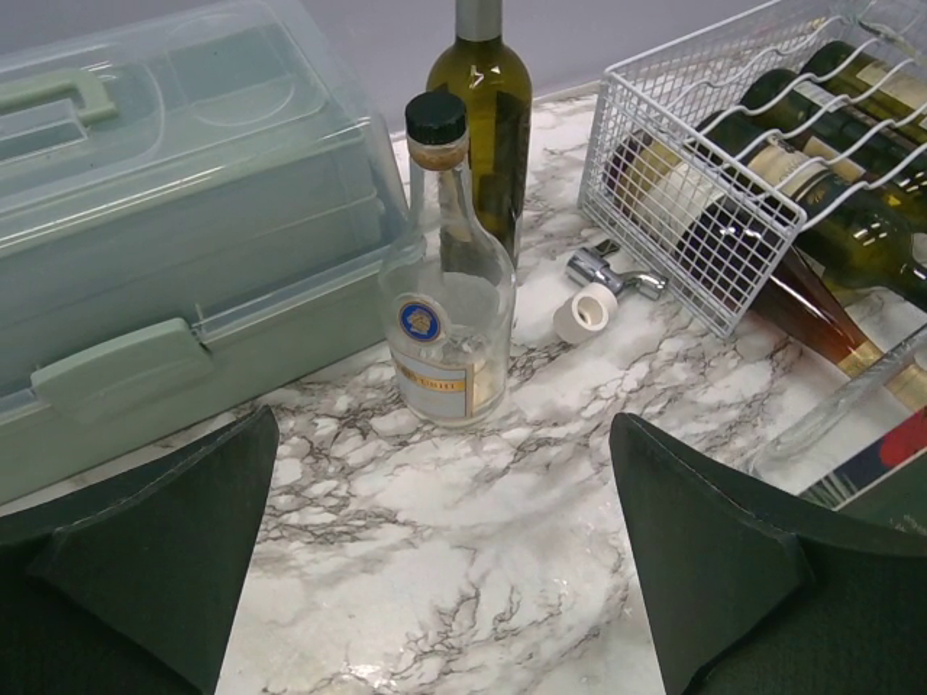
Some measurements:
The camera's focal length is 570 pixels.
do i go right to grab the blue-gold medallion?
No
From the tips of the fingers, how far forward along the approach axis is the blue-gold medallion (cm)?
14.8 cm
